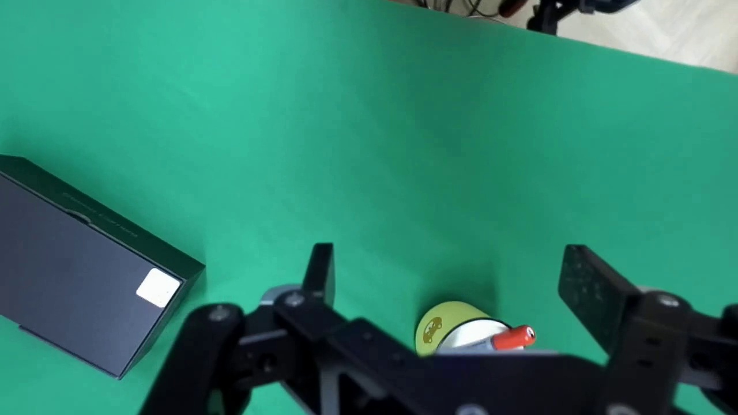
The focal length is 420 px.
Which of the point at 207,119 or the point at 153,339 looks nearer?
the point at 153,339

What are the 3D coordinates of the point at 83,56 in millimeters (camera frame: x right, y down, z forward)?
(-276, -147, 407)

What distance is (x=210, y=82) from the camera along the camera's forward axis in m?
0.426

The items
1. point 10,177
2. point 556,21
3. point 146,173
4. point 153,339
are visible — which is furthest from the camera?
point 556,21

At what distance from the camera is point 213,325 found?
0.102m

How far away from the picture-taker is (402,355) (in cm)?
8.7

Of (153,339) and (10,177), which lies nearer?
(10,177)

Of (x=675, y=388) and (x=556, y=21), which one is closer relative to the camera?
(x=675, y=388)

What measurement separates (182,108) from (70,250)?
0.557 ft

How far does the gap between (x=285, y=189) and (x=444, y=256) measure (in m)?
0.191

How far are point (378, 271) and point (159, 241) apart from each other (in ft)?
0.733

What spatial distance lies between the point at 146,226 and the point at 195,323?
36.8 cm

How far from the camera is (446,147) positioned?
46.9 cm

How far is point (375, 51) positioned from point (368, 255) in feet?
0.719

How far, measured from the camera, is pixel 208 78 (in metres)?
0.425

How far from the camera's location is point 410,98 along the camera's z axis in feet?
1.507

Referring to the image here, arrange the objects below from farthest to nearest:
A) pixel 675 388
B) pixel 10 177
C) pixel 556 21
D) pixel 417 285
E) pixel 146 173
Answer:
pixel 556 21
pixel 417 285
pixel 146 173
pixel 10 177
pixel 675 388

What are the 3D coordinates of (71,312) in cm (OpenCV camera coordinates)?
(-23.5, 8.0, 33.1)

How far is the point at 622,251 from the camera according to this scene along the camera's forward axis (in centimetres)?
51.0

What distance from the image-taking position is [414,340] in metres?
0.475

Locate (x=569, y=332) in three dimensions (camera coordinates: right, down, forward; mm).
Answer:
(237, 147, 505)

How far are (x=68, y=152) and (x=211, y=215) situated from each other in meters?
0.144

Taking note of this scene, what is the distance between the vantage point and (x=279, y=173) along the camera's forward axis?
0.441 metres
